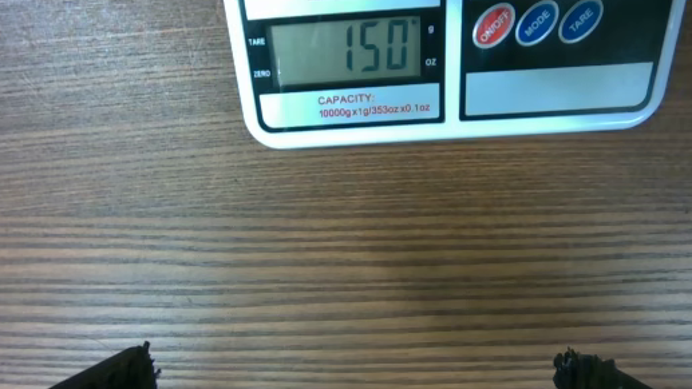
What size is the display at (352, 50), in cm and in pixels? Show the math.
Real size ≈ 5.0 cm
Edge pixels: (273, 56), (419, 46)
Size in pixels = √((419 − 273)² + (56 − 46)²) = 146 px
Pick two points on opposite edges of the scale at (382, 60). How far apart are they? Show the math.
Real size ≈ 15.3 cm
Edge pixels: (234, 64), (671, 64)
Size in pixels = 671 − 234 = 437 px
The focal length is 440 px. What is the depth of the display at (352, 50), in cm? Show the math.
Depth = focal length × real size / size in pixels = 440 × 5.0 / 146 = 15.1 cm
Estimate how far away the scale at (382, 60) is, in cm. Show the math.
Depth = focal length × real size / size in pixels = 440 × 15.3 / 437 = 15.4 cm
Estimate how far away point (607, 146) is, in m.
0.18
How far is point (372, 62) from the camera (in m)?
0.15
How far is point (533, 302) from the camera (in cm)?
19.9
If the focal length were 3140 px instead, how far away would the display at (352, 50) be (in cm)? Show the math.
Depth = focal length × real size / size in pixels = 3140 × 5.0 / 146 = 107.5 cm
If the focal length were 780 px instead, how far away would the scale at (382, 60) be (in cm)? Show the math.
Depth = focal length × real size / size in pixels = 780 × 15.3 / 437 = 27.3 cm
